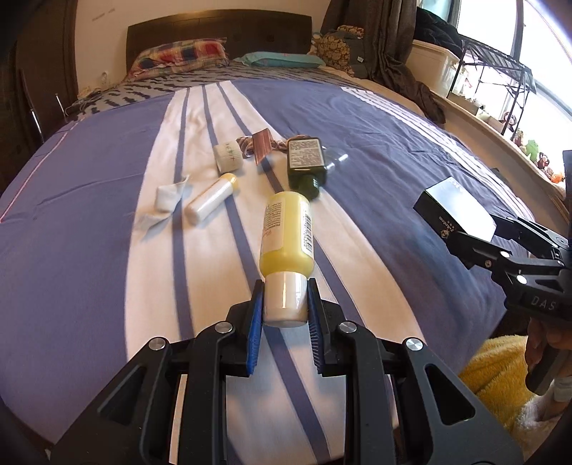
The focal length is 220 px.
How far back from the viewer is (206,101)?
0.454m

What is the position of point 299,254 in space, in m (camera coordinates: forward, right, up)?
(0.108, 0.006, -0.011)

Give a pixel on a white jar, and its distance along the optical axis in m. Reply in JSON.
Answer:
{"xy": [229, 156], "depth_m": 0.219}

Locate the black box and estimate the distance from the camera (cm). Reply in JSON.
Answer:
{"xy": [454, 209], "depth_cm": 13.5}

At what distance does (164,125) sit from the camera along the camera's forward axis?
34.4 cm

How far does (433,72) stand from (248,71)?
105.6 cm

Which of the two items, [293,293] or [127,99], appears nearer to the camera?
[293,293]

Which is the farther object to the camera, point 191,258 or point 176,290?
point 191,258

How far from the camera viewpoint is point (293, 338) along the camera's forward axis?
124 mm

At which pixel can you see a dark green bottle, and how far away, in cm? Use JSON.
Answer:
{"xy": [306, 163], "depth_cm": 21.5}

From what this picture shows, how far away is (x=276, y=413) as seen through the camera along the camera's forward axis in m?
0.093

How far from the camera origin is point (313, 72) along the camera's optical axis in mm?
1073

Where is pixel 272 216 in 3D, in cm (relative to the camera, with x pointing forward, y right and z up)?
(12.6, -0.8, 0.8)

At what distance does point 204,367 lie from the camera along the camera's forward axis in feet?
0.175

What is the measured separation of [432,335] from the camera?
0.129 m

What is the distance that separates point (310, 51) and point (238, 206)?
6.185 ft

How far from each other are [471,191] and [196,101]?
25.50 inches

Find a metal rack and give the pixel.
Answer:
(499,58)

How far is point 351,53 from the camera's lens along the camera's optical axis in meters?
1.125

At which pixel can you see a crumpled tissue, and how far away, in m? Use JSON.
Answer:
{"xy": [168, 197], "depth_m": 0.185}

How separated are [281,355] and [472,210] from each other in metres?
0.190

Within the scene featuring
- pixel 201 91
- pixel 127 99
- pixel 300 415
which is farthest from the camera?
pixel 127 99

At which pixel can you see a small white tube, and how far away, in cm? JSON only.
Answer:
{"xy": [211, 199], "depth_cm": 18.7}
